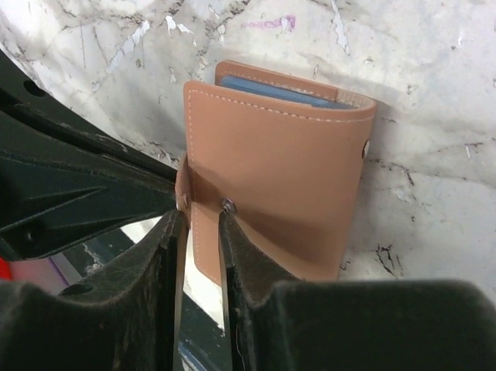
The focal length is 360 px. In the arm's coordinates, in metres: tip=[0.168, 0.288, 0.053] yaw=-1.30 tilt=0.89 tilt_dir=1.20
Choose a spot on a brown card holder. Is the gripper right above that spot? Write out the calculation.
Brown card holder: at (277, 149)
Going straight down, the gripper lands at: (224, 206)
Error right in the image: about 0.024 m
Error up in the image: about 0.032 m
Image right, in the arm's axes = (cos(yaw), sin(yaw)) = (cos(-1.30), sin(-1.30)) = (0.267, -0.964)
Image up, in the arm's axes = (-sin(yaw), cos(yaw)) = (0.964, 0.267)
Move = error right * image right + error up * image up = 0.024 * (0.267, -0.964) + 0.032 * (0.964, 0.267) = (0.037, -0.015) m
Goal = tip + move = (0.168, 0.288) + (0.037, -0.015) = (0.205, 0.273) m
Length of the move = sqrt(0.037^2 + (-0.015)^2) = 0.040 m
Lined up (within 0.02 m)? 0.040 >= 0.02, so no
